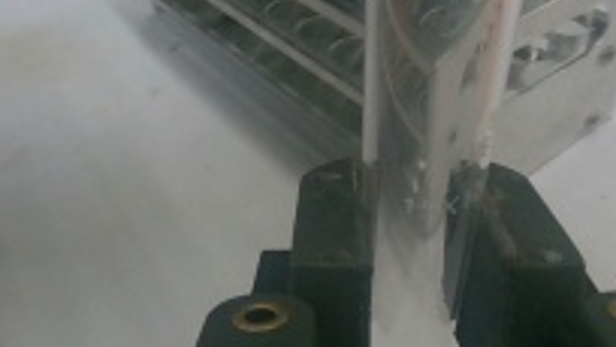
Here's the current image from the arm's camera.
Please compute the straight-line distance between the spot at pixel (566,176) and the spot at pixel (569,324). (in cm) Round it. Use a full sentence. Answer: The Euclidean distance from the spot at pixel (566,176) to the spot at pixel (569,324) measures 19 cm.
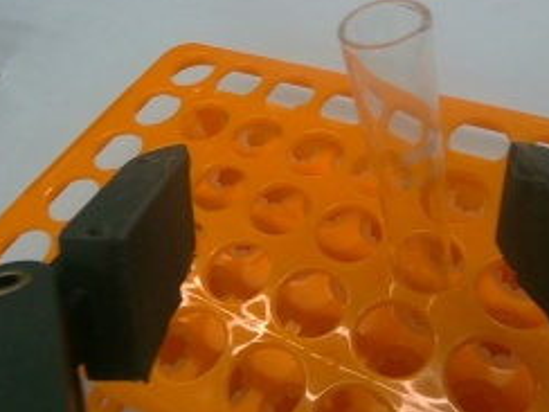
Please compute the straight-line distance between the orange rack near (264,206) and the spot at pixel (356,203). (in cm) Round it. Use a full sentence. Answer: The Euclidean distance from the orange rack near (264,206) to the spot at pixel (356,203) measures 3 cm.
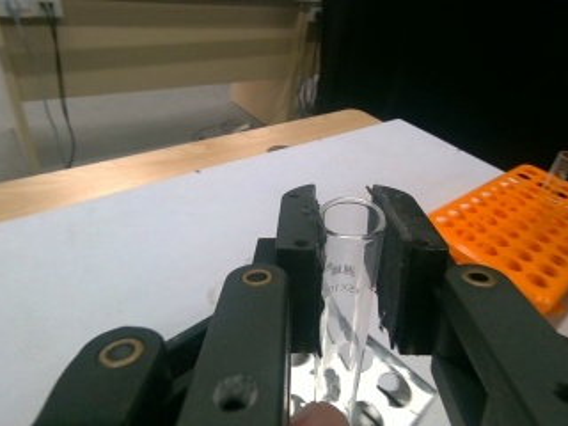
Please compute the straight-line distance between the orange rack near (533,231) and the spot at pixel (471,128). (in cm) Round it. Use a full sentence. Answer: The Euclidean distance from the orange rack near (533,231) to the spot at pixel (471,128) measures 94 cm.
